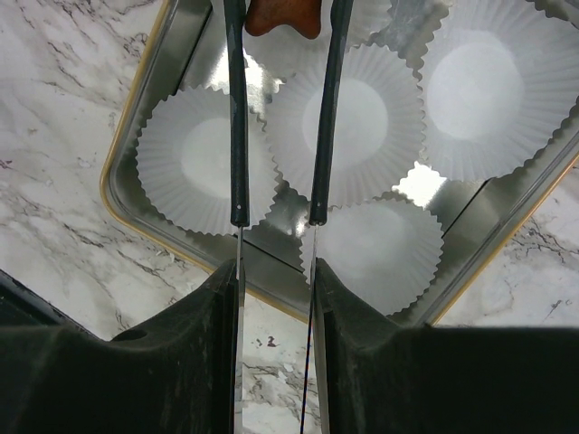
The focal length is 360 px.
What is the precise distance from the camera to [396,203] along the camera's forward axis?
7.64 inches

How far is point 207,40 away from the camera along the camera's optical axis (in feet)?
0.63

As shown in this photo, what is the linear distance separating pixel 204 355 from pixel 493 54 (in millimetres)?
198

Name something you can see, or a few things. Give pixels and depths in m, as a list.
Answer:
- white paper cups (362, 117): 0.198 m
- brown cookie (282, 15): 0.139 m
- gold-rimmed tin (127, 127): 0.168 m

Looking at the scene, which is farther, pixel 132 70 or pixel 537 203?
pixel 132 70

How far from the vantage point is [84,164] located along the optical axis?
0.747ft

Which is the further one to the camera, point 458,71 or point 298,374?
point 298,374

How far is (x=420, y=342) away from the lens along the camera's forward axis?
0.107 feet

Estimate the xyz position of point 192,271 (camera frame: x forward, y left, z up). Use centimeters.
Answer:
(24.7, 7.0, -3.6)

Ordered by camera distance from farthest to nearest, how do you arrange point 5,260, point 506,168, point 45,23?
point 5,260
point 45,23
point 506,168

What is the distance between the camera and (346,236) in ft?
0.72

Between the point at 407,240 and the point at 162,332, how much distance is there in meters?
0.17

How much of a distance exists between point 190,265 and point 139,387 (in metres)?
0.20

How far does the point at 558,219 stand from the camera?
0.21 metres

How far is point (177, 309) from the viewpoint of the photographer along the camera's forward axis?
90 mm

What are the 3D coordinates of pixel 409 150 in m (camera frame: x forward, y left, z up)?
(0.180, -0.059, 0.035)

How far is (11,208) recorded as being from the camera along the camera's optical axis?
243 mm

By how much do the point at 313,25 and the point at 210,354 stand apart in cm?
13.4
